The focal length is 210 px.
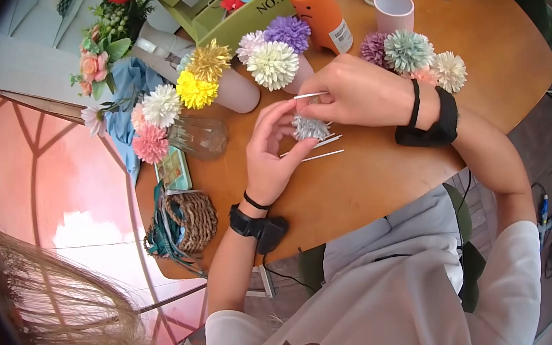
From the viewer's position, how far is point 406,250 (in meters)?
0.406

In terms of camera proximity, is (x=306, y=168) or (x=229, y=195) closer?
(x=306, y=168)

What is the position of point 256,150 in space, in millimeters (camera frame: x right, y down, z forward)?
(-25, -29, 271)

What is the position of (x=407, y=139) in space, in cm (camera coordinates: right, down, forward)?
(15.9, -3.9, 21.4)

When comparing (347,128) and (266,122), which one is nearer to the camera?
(266,122)

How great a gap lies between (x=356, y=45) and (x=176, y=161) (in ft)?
1.500

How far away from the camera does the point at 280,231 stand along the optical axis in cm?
30.8

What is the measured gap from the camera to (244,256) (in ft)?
1.091

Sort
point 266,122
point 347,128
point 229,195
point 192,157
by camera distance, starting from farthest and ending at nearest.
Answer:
point 192,157, point 229,195, point 347,128, point 266,122

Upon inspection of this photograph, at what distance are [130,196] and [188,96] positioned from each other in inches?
36.13

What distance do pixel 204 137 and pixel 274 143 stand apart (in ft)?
0.626

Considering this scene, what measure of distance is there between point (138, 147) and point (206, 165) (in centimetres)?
18.7

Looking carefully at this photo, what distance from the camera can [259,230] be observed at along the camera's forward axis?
1.056ft

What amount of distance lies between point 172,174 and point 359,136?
414 mm

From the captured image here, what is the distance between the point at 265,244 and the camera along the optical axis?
325mm

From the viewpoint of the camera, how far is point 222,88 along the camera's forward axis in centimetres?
29.9

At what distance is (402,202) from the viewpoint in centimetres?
26.4

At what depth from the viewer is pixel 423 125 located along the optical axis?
0.548 feet

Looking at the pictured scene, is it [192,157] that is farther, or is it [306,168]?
[192,157]

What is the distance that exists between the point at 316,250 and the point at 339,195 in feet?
1.231

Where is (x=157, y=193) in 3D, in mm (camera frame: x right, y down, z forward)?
(-255, 46, 396)

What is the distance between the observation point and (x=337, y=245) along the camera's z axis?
548 millimetres

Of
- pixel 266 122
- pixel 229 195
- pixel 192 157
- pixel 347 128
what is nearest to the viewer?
pixel 266 122
